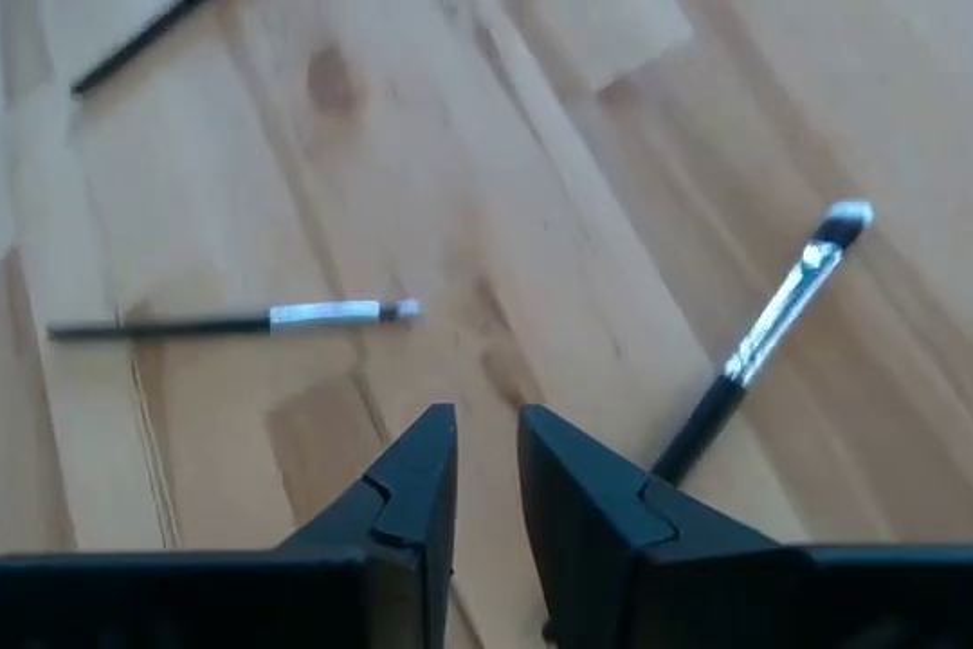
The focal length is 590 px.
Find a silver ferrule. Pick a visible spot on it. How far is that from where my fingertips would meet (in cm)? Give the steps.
Where the fingertips would meet: pixel (493, 428), depth ≈ 10.9 cm
Silver ferrule: pixel (811, 271), depth ≈ 14.5 cm
Forward = object depth − fingertip depth = 14.5 − 10.9 = 3.6 cm
Right of the fingertips ≈ 8.3 cm
Down from the fingertips ≈ -3.3 cm
Total distance = √(forward² + right² + down²) = √(3.6² + 8.3² + (-3.3)²) = 9.6 cm
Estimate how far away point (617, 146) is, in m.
0.17
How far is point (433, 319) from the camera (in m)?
0.18
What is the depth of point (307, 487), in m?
0.18
